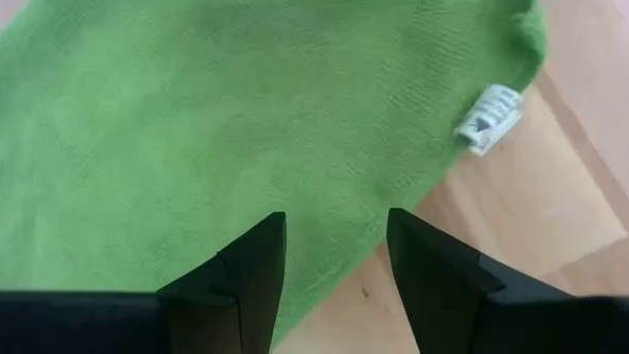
In the pointing direction, the distance still to close between the jaws and the small white label is 2.7 centimetres.
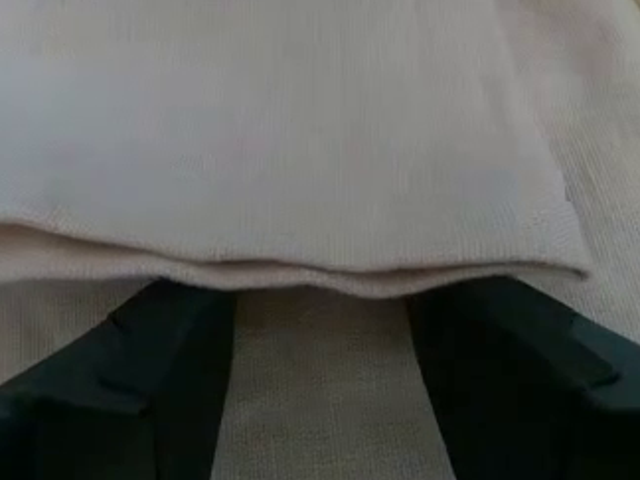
In the pointing direction, the distance still to close between the jaws and the towel at <127, 48> is 1.9 centimetres.
